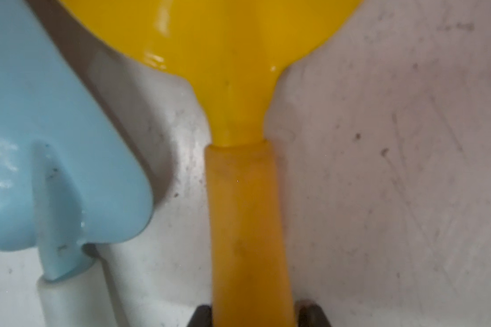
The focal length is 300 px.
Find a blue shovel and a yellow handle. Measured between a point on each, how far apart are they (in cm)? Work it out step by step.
Blue shovel: pixel (26, 170), depth ≈ 8.5 cm
Yellow handle: pixel (253, 301), depth ≈ 6.9 cm
Difference across the image ≈ 7.1 cm
Depth difference = 8.5 - 6.9 = 1.6 cm
Straight-line distance = √(difference across the image² + depth difference²) = √(7.1² + 1.6²) = 7.3 cm
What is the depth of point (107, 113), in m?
0.09
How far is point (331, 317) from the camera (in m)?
0.10
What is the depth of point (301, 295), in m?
0.10
